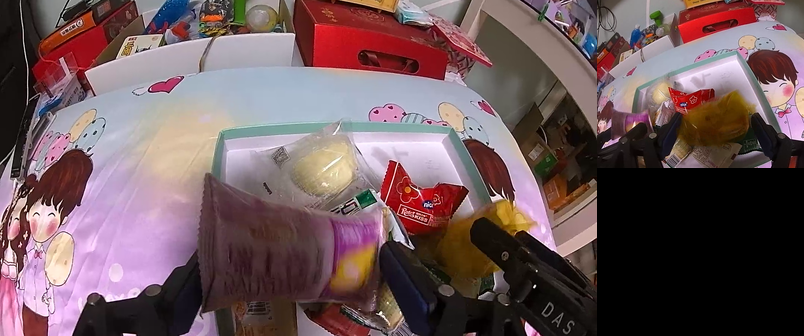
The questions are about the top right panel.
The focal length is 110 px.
Looking at the spot at pixel (687,38) and the spot at pixel (694,85), the one further back is the spot at pixel (687,38).
Of the spot at pixel (715,155) and the spot at pixel (773,133), the more remote from the camera is the spot at pixel (715,155).
Checking the spot at pixel (678,167) against the spot at pixel (653,23), the one with less depth is the spot at pixel (678,167).
Looking through the camera, the spot at pixel (708,18) is about 15.0 inches away.
Straight-line distance, the spot at pixel (678,167) to the spot at pixel (773,133): 7.2 inches.
